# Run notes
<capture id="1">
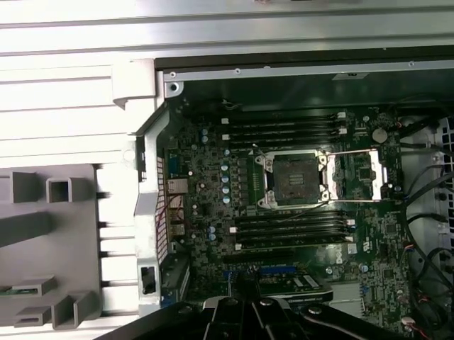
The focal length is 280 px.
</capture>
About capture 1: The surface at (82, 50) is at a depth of 38.3 cm.
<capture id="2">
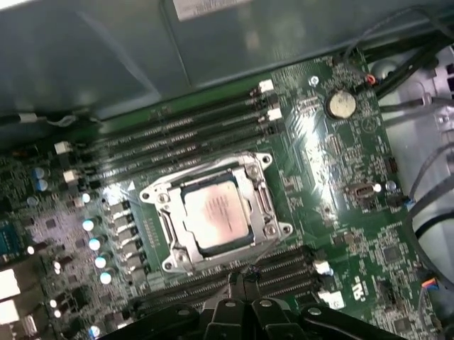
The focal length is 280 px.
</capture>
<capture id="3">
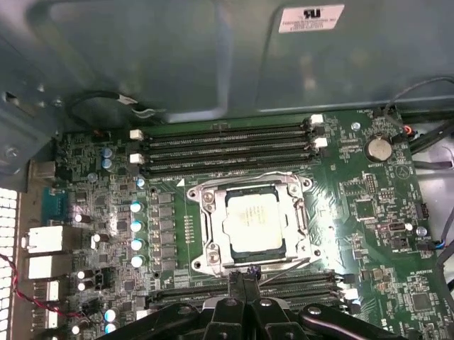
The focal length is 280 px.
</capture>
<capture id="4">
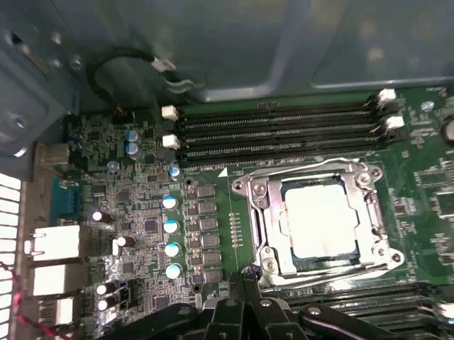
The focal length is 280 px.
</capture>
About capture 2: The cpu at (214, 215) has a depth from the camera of 20.7 cm.
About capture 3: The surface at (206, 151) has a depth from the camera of 24.0 cm.
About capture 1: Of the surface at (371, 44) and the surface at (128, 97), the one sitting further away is the surface at (371, 44).
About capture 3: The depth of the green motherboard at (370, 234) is 22.7 cm.
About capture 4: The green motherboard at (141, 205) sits 18.3 cm from the camera.
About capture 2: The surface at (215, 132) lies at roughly 21.1 cm from the camera.
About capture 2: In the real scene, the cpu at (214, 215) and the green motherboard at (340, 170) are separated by 10.4 cm, point to point.
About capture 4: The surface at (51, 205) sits 16.8 cm from the camera.
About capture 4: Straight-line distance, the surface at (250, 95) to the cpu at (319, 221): 10.0 cm.
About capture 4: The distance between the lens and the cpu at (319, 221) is 17.5 cm.
